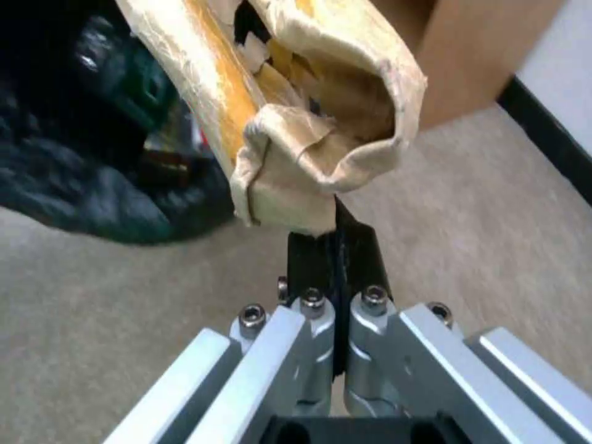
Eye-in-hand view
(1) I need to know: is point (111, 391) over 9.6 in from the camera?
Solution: Yes.
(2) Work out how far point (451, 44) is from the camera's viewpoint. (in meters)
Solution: 0.471 m or so.
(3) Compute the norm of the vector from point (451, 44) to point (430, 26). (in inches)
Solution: Best guess: 2.6 in.
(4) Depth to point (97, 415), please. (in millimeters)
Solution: Somewhere near 309 mm.
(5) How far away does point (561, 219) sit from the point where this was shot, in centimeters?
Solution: That's 55.0 cm.
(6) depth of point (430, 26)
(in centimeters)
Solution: Roughly 43.1 cm.
